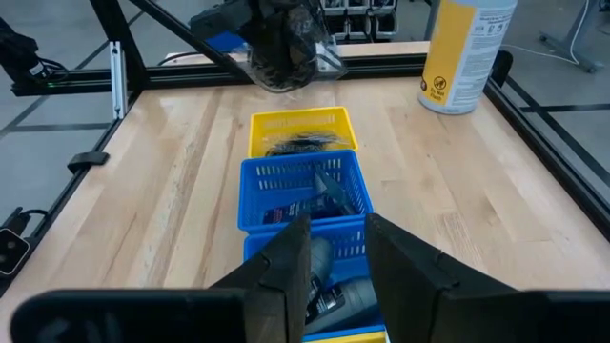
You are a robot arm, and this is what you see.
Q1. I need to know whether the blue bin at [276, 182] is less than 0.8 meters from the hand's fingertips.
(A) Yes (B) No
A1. A

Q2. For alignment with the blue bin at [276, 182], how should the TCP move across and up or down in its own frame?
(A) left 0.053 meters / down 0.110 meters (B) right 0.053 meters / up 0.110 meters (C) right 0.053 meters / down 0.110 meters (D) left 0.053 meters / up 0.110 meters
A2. A

